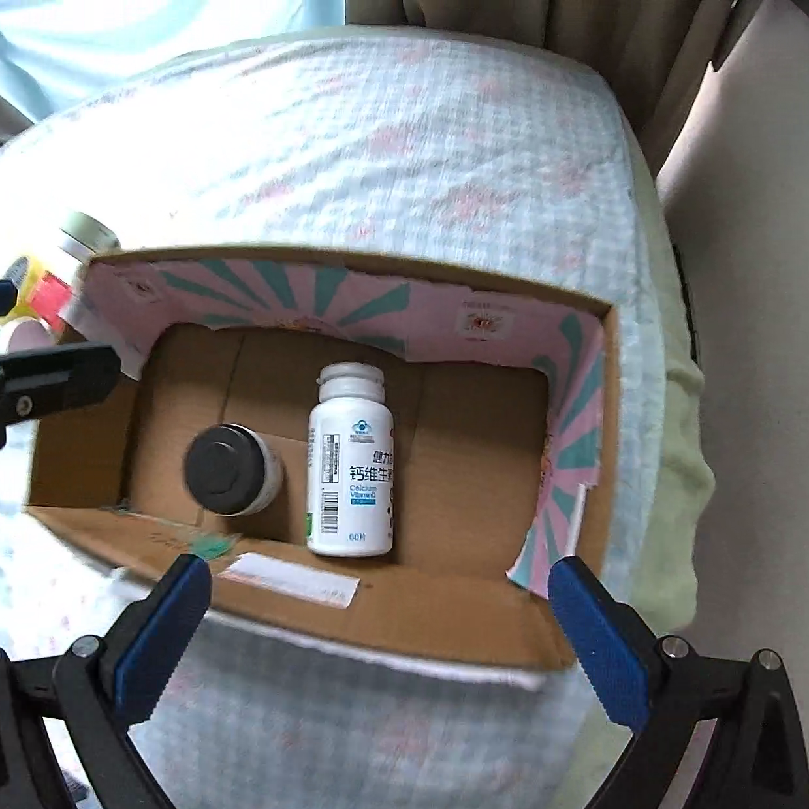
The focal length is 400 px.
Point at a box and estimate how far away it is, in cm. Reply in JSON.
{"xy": [390, 621], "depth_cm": 16.9}
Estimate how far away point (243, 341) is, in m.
0.292
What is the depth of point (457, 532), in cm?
25.2
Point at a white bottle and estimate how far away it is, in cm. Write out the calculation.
Location: (352, 461)
Endpoints: (349, 557), (350, 362)
Size in pixels = sqrt((350 - 349)^2 + (557 - 362)^2) = 195 px
Actual size: about 11.7 cm
Distance from the camera = focal length * actual size / size in pixels = 400 * 11.7 / 195 = 24.0 cm
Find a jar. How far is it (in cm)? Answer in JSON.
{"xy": [233, 469], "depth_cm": 23.5}
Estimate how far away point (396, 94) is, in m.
0.330
